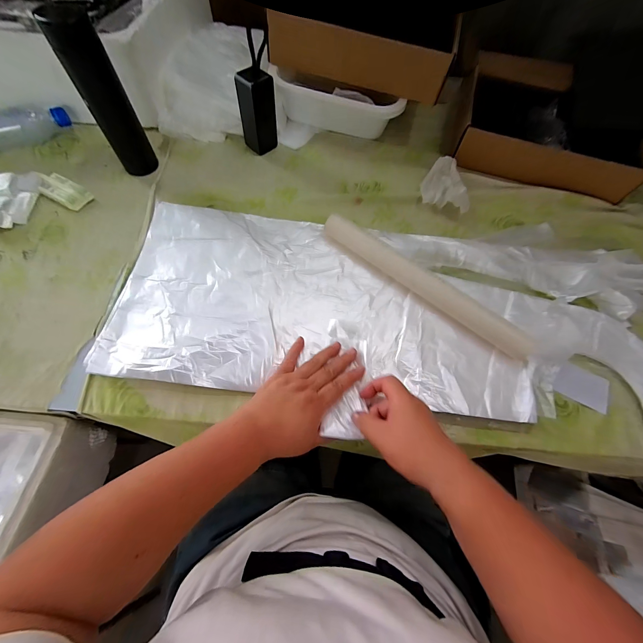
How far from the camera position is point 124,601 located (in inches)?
9.18

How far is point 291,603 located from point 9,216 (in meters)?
0.702

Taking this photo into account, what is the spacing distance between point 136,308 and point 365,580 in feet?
1.432

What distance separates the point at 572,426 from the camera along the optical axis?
396 millimetres

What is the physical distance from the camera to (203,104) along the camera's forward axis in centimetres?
58.5

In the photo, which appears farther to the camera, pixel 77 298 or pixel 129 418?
pixel 77 298

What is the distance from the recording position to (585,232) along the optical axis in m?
0.566

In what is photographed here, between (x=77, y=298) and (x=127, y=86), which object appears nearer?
(x=77, y=298)

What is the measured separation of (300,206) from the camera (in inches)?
21.62

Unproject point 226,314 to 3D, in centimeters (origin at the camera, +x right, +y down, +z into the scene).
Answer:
(-14.3, -1.0, 42.8)

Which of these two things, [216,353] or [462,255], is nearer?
[216,353]

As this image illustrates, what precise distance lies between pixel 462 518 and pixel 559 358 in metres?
0.293

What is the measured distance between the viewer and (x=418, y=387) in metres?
0.391

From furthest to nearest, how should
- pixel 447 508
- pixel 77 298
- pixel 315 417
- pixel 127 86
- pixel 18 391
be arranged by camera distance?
pixel 127 86
pixel 77 298
pixel 18 391
pixel 315 417
pixel 447 508

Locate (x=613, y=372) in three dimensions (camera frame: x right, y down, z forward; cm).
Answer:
(44.8, 7.8, 43.5)

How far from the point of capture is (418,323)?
0.437m

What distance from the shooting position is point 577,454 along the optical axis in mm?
381

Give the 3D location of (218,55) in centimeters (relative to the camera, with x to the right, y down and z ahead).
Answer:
(-23.4, -60.3, 64.3)

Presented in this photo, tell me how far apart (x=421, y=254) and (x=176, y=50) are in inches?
26.96

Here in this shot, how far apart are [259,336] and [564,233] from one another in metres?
0.622

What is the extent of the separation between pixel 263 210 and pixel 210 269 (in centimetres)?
16.3

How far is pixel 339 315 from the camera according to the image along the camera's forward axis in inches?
17.25

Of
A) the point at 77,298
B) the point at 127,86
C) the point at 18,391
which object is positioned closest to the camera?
the point at 18,391
